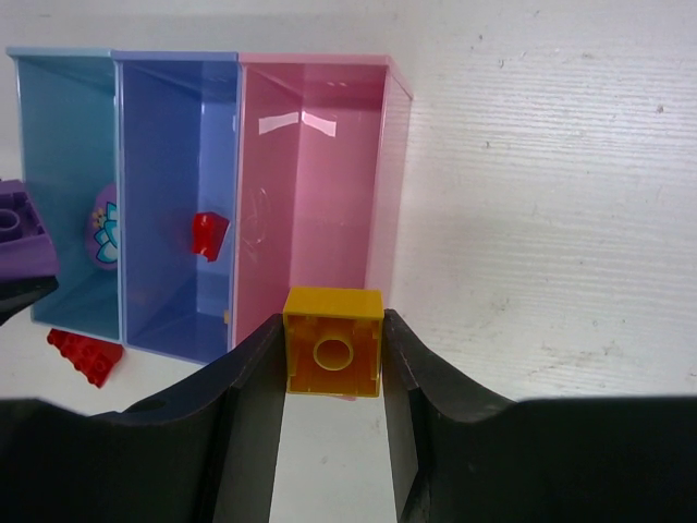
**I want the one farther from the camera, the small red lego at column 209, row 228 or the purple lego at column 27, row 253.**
small red lego

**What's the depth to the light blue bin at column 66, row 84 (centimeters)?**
27.4

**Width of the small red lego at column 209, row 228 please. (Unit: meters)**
0.021

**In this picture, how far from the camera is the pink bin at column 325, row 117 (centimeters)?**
26.9

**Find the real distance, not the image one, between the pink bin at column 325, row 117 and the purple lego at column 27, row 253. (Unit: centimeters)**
18.5

